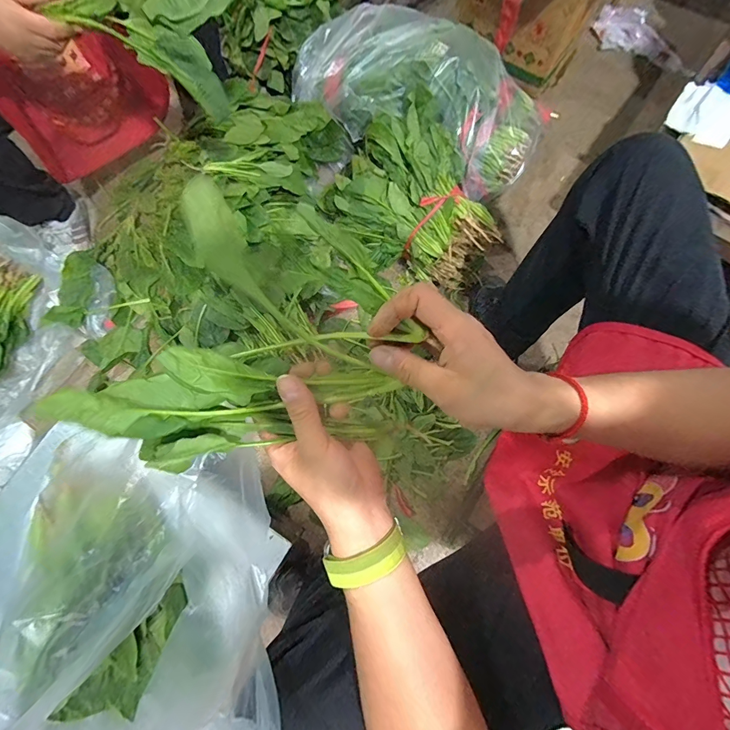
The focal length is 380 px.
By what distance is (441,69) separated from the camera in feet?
2.679

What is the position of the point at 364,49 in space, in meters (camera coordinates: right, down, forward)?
(-0.001, -0.731, 0.875)

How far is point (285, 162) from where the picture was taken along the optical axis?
89.4 centimetres

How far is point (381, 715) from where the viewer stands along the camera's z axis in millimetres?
282

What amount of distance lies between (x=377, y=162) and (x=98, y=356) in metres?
0.809

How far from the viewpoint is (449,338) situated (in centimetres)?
26.5

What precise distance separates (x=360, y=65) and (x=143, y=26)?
49.3 cm

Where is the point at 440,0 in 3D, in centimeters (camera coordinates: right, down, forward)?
(25.5, -123.9, 128.6)

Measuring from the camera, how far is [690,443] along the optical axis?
309 millimetres

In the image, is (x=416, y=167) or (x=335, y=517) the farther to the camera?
(x=416, y=167)

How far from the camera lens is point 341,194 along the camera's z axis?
34.01 inches

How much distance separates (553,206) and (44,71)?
1190mm

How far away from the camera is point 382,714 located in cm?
28.1

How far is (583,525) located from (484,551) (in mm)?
110

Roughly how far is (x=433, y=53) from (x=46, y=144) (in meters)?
0.868

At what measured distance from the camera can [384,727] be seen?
0.279m

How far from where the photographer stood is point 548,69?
104.0 cm

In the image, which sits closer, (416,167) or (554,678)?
(554,678)

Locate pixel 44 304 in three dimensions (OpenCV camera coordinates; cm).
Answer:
(-79.3, -15.0, 93.8)

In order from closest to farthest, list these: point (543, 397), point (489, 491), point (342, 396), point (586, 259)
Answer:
point (543, 397) → point (342, 396) → point (489, 491) → point (586, 259)

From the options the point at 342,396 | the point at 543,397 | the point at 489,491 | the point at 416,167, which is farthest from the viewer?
the point at 416,167

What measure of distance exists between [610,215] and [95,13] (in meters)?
0.775
